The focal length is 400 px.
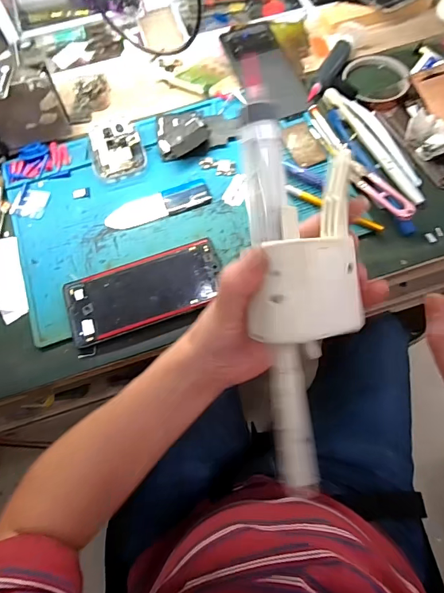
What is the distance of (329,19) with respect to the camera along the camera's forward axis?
1.848 ft

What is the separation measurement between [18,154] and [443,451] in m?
1.079

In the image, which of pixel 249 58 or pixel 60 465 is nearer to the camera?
pixel 60 465

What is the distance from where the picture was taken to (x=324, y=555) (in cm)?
36.2

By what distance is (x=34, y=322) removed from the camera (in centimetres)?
41.1

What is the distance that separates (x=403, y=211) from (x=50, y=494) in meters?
0.427

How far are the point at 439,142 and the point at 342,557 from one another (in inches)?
17.53

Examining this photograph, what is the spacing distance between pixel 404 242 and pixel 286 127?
197 millimetres

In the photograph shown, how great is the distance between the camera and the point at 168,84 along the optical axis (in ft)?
1.730

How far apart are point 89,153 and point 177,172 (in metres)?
0.111

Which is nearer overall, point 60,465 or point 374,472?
point 60,465

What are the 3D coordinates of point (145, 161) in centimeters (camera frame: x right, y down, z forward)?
(-9.1, -16.0, 47.4)

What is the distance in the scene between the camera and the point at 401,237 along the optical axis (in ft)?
1.435

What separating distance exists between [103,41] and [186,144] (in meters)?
0.239

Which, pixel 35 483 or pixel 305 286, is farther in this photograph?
pixel 35 483

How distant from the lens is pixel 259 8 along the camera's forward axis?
583 mm

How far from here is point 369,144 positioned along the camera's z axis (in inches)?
18.72

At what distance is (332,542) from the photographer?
383mm

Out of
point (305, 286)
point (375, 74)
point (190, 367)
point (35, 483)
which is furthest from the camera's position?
point (375, 74)

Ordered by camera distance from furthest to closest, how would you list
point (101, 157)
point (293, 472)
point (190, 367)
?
point (101, 157)
point (190, 367)
point (293, 472)

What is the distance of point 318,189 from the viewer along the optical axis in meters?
0.454

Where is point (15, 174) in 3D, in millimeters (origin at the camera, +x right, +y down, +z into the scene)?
(-248, -146, 479)

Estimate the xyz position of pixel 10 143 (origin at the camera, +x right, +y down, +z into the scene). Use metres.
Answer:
(-0.259, -0.186, 0.486)
